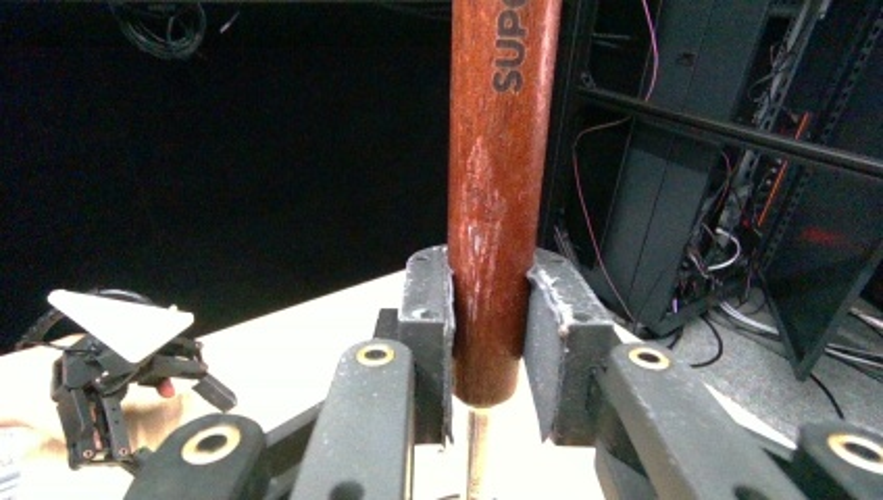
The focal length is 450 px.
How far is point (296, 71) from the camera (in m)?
0.99
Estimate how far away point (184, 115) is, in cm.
91.2
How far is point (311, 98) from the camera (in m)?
1.03
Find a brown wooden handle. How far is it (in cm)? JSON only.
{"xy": [505, 28], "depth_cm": 7.3}
